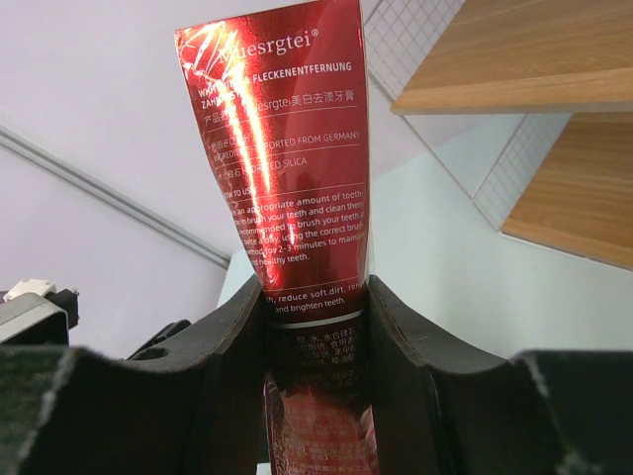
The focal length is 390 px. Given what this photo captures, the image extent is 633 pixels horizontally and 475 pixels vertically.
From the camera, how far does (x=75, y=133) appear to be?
770 mm

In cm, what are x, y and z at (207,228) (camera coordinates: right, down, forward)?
(-28.9, -3.1, 98.4)

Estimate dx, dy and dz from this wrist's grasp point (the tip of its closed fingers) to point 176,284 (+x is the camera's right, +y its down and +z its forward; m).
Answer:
(-0.364, 0.095, 0.827)

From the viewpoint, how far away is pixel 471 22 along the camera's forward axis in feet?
1.122

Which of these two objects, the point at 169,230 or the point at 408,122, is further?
the point at 169,230

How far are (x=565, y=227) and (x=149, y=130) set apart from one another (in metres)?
0.707

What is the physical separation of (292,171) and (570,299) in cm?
40.3

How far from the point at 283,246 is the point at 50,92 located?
798mm

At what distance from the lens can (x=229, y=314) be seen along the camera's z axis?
4.02 inches

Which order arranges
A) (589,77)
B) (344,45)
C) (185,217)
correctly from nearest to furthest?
(344,45)
(589,77)
(185,217)

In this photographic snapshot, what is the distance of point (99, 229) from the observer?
0.882 meters

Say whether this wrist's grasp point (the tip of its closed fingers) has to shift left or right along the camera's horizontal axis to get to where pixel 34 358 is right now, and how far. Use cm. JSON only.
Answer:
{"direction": "left", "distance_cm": 2.4}

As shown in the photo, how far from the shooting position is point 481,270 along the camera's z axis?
49.5 cm

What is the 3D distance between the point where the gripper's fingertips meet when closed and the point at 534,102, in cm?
18.9

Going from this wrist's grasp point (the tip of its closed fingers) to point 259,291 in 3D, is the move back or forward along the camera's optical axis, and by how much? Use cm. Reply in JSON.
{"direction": "back", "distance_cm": 3.2}

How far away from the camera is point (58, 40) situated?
610mm

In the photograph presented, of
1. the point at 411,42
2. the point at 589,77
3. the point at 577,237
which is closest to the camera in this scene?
the point at 589,77

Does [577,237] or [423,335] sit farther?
[577,237]

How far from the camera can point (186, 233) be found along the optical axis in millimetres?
1009

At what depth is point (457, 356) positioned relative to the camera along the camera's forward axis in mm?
73

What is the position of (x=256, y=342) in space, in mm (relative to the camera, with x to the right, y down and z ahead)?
(-14, 22, 84)

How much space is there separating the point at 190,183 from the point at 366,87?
79.7cm

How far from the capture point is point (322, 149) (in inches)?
4.44

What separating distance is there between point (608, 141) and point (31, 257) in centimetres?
98.4

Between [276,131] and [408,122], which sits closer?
[276,131]

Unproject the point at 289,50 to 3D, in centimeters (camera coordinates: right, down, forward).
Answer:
(-0.9, -5.3, 10.8)

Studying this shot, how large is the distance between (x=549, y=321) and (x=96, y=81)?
2.533 ft
